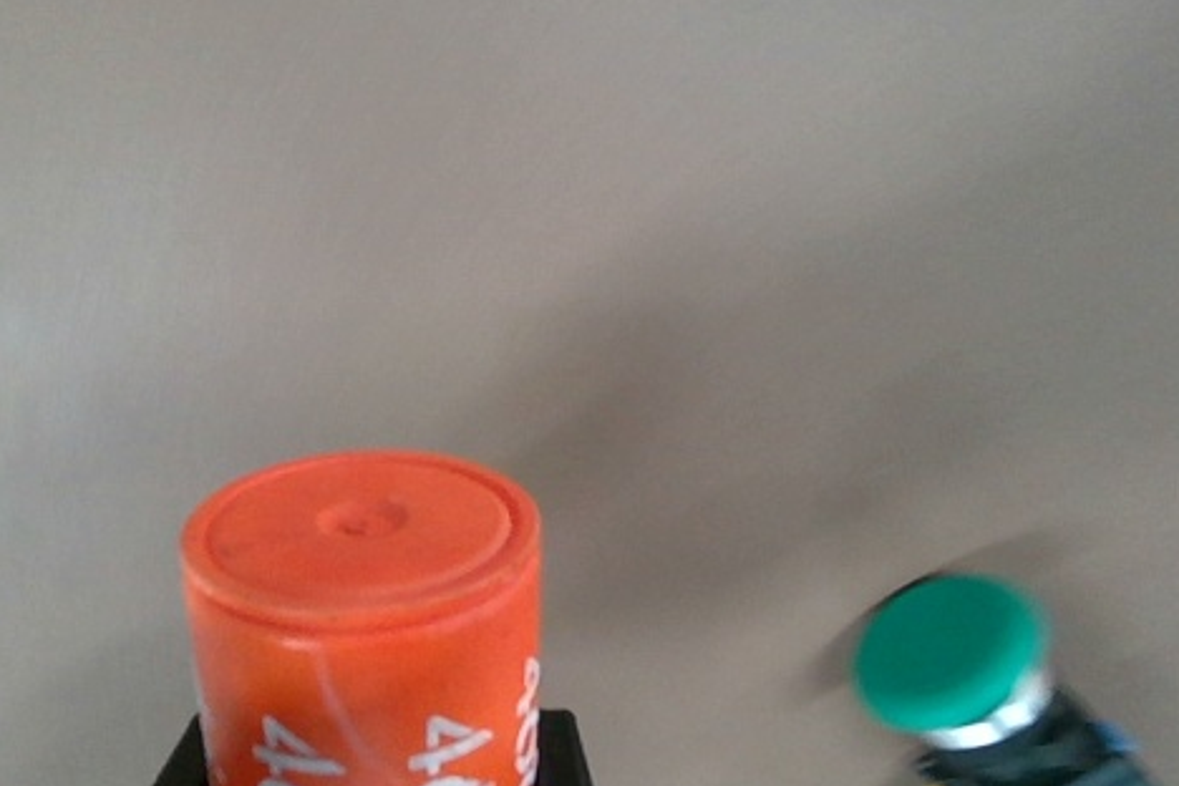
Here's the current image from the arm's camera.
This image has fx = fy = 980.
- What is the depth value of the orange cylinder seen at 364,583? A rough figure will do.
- Estimated at 11 cm.
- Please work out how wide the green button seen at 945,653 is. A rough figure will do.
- About 4 cm.
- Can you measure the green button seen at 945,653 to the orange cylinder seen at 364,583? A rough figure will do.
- My estimate is 14 cm.
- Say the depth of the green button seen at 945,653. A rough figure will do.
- Approximately 19 cm.
